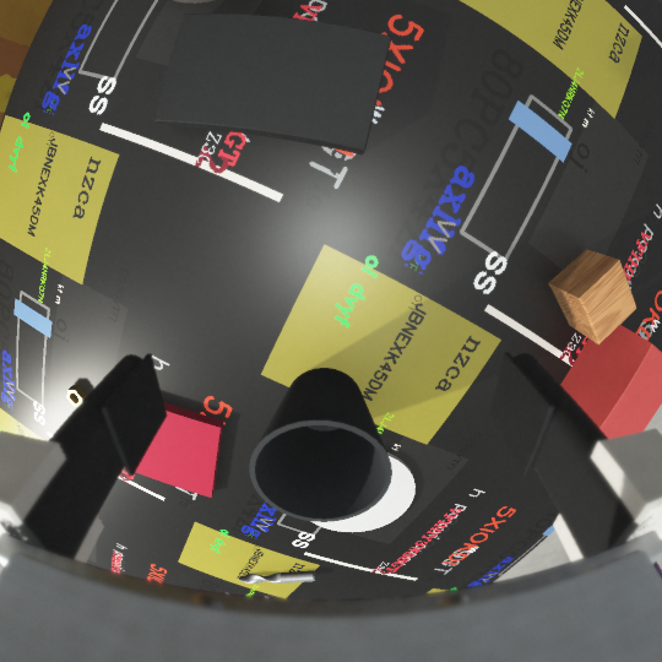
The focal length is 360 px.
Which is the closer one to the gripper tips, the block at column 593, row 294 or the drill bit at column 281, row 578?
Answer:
the block
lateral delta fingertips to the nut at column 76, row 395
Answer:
20.8 centimeters left
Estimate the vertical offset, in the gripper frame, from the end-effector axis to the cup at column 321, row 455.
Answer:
11.2 centimeters down
